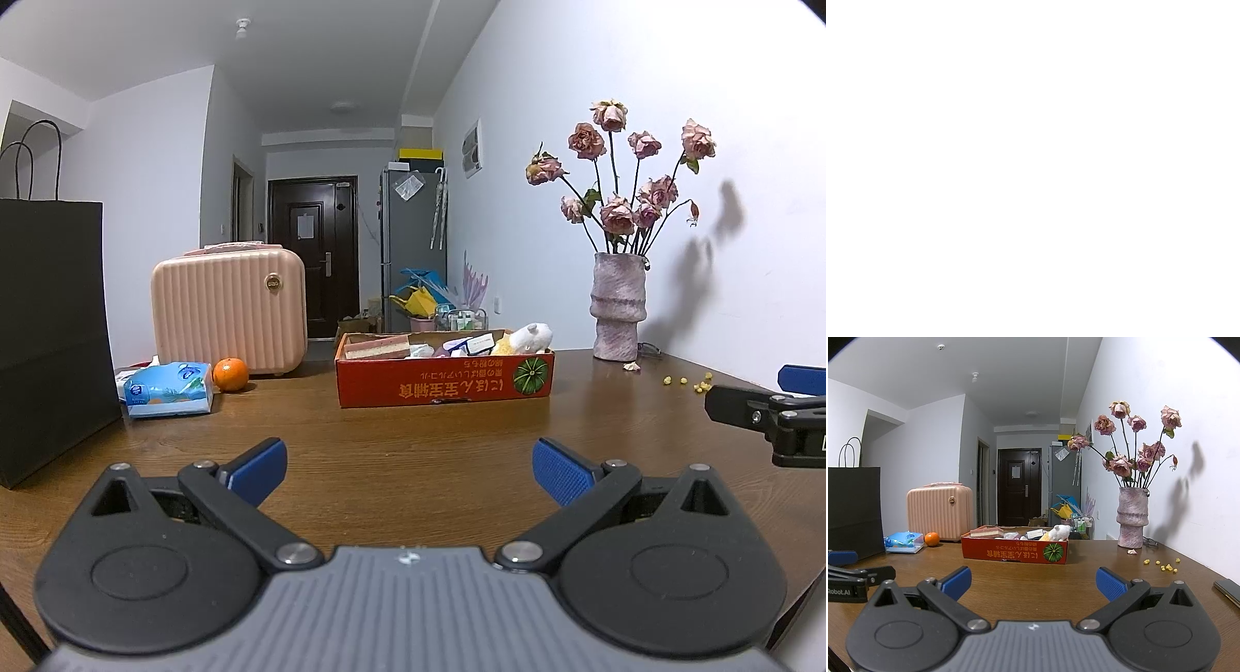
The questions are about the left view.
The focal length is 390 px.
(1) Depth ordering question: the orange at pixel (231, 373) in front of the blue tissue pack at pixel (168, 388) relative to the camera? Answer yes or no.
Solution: no
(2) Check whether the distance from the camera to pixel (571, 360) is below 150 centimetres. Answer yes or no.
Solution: yes
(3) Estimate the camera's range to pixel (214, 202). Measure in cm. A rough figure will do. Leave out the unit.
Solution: 278
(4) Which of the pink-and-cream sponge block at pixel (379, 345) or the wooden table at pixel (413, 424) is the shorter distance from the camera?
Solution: wooden table
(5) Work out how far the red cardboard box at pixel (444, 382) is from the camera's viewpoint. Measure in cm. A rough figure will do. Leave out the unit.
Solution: 56
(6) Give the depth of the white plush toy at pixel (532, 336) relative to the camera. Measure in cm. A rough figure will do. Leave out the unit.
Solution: 57
